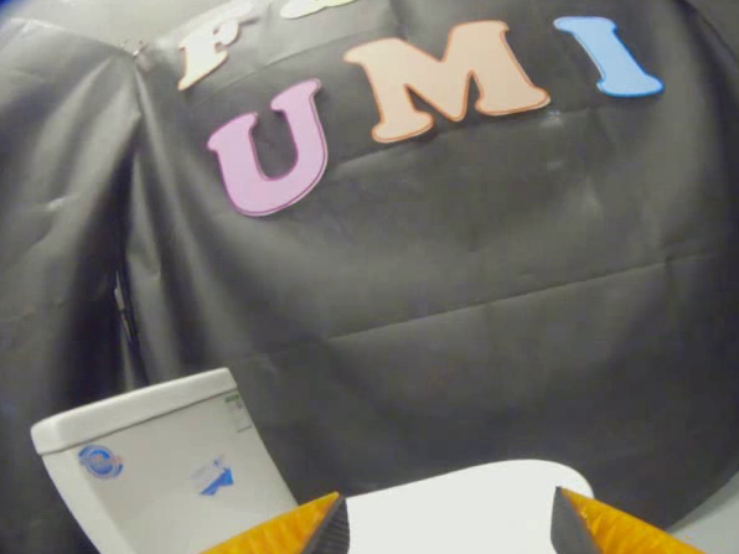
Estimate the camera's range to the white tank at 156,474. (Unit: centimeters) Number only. 38.3
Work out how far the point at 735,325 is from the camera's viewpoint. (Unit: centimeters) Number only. 54.1
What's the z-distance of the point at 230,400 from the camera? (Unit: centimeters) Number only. 58.8
